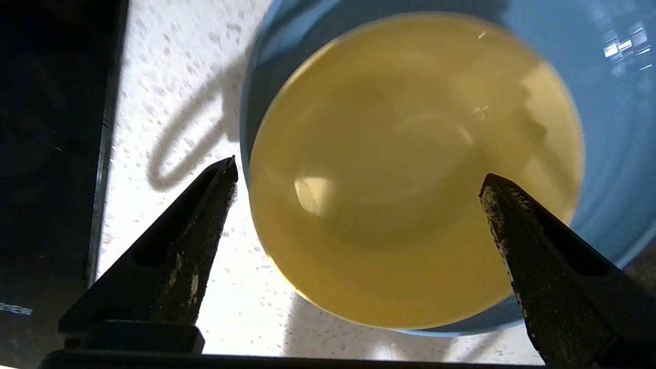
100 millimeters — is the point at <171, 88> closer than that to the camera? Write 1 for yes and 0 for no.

0

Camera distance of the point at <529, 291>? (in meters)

0.091

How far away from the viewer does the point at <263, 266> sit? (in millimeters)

194

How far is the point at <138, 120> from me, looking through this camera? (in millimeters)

166

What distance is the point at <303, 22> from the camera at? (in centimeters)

14.4

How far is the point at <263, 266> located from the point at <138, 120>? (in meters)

0.102

